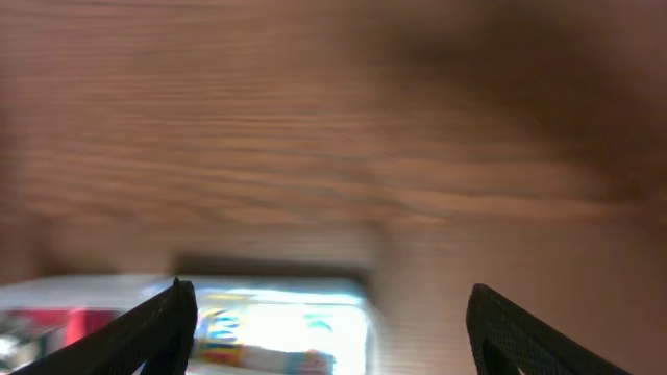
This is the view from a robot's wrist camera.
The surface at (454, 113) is 0.0 inches above the table.
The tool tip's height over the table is 7.2 inches.
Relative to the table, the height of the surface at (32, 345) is 2.4 inches.
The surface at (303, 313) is 1.2 inches above the table.
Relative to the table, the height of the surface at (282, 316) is 1.2 inches.
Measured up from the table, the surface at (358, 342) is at 1.2 inches.
